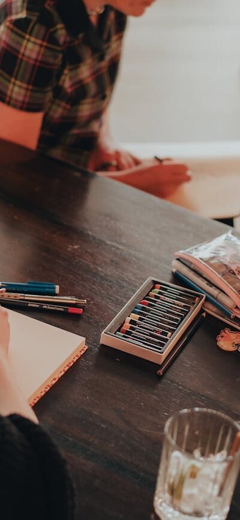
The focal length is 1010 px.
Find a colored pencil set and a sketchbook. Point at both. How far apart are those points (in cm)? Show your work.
Colored pencil set: pixel (155, 320), depth: about 142.1 cm
Sketchbook: pixel (40, 353), depth: about 133.5 cm
Offset across the image: about 15.9 cm
Depth offset = 142.1 - 133.5 = 8.6 cm
Total distance = sqrt(offset across the image^2 + depth offset^2) = sqrt(15.9^2 + 8.6^2) = 18.1 cm
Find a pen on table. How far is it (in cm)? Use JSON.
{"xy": [181, 343], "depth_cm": 140.4}
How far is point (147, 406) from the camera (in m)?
1.283
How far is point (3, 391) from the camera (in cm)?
118.2
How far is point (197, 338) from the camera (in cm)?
143.0
